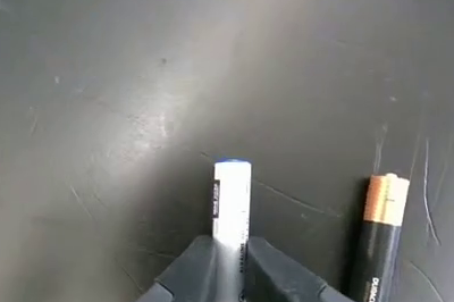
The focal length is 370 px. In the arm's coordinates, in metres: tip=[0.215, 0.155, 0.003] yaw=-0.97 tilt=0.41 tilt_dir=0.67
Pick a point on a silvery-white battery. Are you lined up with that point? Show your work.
Silvery-white battery: at (230, 231)
Going straight down, the gripper lands at: (229, 257)
Offset right in the image ~ 0.000 m
Offset up in the image ~ 0.009 m
Image right, in the arm's axes = (cos(yaw), sin(yaw)) = (cos(-0.97), sin(-0.97)) = (0.565, -0.825)
Image up, in the arm's axes = (-sin(yaw), cos(yaw)) = (0.825, 0.565)
Move = offset right * image right + offset up * image up = 0.000 * (0.565, -0.825) + 0.009 * (0.825, 0.565) = (0.007, 0.005) m
New position = tip + move = (0.215, 0.155) + (0.007, 0.005) = (0.222, 0.160) m
Length of the move = sqrt(0.007**2 + 0.005**2) = 0.009 m
Lined up (within 0.02 m)? 0.009 < 0.02, so yes
